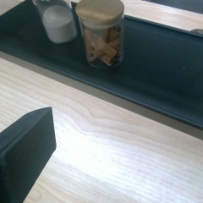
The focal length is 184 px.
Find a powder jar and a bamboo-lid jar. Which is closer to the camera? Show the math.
Powder jar: pixel (55, 19), depth: about 30.7 cm
Bamboo-lid jar: pixel (102, 32), depth: about 25.3 cm
Compare the depths: 25.3 < 30.7
Closer to the camera: bamboo-lid jar
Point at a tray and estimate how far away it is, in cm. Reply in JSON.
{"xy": [180, 76], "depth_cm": 29.6}
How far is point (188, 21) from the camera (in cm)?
40.9
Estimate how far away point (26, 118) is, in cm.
7.9
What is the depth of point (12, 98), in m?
0.288
